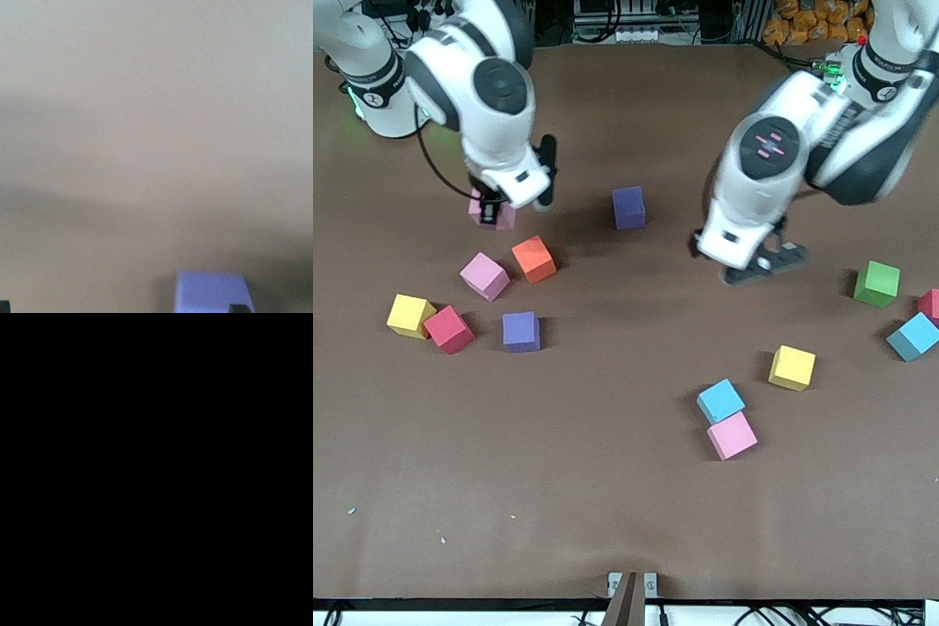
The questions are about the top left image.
The depth at the surface at [56, 110] is 31 cm.
The surface at [312, 236] sits 32 cm from the camera.
The surface at [33, 257] appears at a camera distance of 34 cm.
The camera is separated from the surface at [290, 91] by 29 cm.
The surface at [84, 45] lies at roughly 29 cm from the camera.
The 3D distance between the surface at [290, 91] and the surface at [4, 42] comes to 23 cm.
The distance from the camera to the surface at [4, 42] is 30 cm.
The straight-line distance between the surface at [33, 257] and the surface at [312, 236] is 25 cm.
